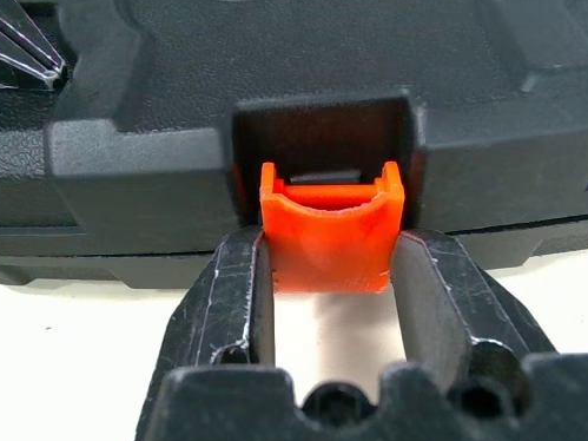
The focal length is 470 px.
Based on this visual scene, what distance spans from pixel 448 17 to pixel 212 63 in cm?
5.3

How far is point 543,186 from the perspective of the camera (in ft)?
0.32

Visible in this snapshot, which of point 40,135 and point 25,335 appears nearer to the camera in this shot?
point 40,135

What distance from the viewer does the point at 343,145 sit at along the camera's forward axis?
9.9 cm

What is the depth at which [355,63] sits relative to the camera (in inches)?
3.80

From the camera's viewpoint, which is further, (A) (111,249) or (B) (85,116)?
(A) (111,249)

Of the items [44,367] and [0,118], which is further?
[44,367]

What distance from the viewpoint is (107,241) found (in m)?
0.11

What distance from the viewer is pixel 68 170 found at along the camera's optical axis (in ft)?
0.31

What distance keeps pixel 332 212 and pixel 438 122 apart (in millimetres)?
27

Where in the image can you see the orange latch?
[332,236]

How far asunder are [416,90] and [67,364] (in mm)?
111

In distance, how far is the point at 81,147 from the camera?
93 mm

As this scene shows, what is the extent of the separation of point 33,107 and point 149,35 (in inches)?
1.19

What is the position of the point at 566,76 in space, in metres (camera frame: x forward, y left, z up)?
(0.090, -0.053, 0.028)

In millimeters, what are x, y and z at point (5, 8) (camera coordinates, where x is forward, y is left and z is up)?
(102, 63, 46)

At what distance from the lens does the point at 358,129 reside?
0.314 feet

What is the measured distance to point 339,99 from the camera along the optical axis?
0.09 m
